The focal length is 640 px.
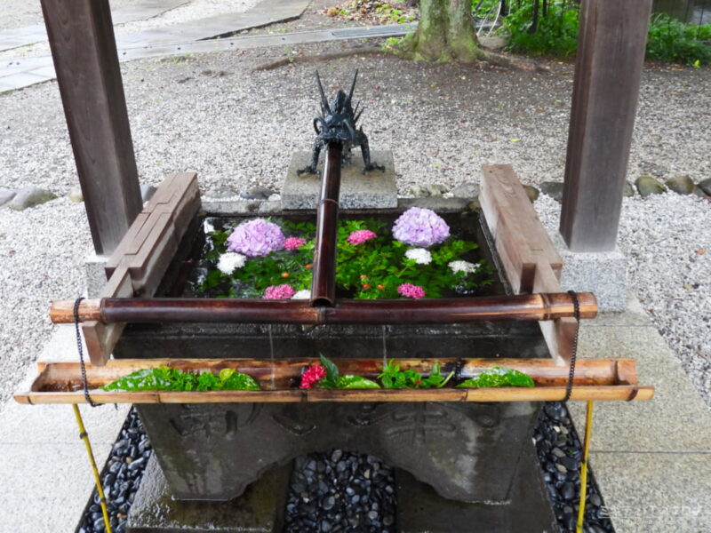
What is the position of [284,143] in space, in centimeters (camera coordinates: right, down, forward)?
(-71, -123, 635)

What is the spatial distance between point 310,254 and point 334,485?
3.46 feet

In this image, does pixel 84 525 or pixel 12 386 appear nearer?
pixel 84 525

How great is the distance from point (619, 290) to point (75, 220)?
398 cm

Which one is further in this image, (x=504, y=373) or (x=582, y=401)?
(x=582, y=401)

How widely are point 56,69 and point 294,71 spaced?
18.7 feet

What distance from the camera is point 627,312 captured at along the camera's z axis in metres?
3.63

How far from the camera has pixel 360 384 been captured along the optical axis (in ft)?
6.12

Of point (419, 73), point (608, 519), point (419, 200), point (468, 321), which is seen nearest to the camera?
point (468, 321)

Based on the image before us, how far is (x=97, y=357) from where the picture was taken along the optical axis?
206 cm

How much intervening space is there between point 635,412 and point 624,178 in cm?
124

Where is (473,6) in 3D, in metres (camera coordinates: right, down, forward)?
(2.10, -4.65, 11.35)

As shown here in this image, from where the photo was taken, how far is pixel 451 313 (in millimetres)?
1864

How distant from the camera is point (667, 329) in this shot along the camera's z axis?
3555mm

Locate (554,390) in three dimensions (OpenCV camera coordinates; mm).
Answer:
(568, 355, 1817)

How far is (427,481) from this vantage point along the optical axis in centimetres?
228

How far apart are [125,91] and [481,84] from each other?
4.47m

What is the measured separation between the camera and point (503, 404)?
6.75 feet

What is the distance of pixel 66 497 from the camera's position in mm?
2510

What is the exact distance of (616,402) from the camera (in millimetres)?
2975

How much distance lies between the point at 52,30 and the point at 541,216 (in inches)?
135

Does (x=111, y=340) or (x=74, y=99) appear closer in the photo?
(x=111, y=340)

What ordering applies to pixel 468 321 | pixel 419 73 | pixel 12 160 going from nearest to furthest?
1. pixel 468 321
2. pixel 12 160
3. pixel 419 73
